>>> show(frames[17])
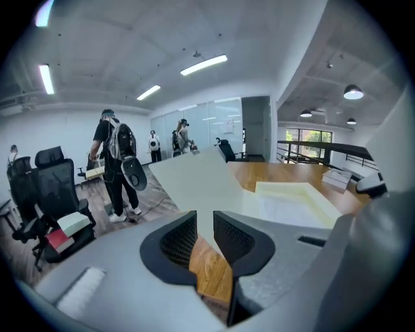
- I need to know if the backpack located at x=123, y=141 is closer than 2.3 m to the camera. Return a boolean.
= true
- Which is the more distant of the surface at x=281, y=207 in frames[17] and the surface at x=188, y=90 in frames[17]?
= surface at x=188, y=90 in frames[17]
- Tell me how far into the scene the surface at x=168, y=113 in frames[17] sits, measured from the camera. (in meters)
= 3.60
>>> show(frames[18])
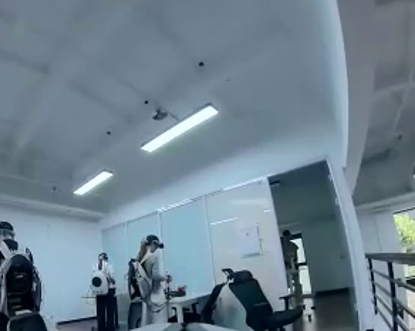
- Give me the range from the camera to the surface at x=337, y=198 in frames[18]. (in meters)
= 2.50
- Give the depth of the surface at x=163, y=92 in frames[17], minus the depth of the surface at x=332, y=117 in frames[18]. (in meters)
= 0.50
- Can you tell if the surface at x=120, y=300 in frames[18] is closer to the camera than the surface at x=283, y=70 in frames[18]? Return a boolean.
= false
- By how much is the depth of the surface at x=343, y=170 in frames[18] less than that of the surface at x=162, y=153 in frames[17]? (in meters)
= 1.63
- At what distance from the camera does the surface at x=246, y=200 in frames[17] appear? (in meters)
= 0.36
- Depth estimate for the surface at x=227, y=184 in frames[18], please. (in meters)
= 3.38
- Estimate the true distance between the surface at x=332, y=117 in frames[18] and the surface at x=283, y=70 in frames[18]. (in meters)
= 0.91
